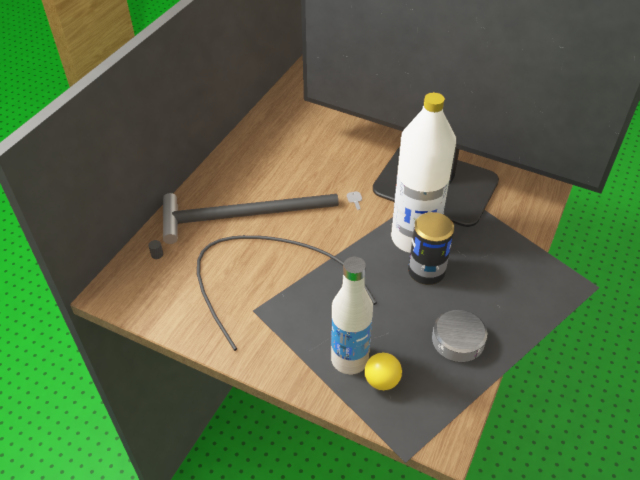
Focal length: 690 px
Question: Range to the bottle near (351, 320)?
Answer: Roughly 98.6 centimeters

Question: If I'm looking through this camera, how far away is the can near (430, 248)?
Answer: Roughly 113.7 centimeters

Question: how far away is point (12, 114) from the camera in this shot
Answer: Roughly 293.6 centimeters

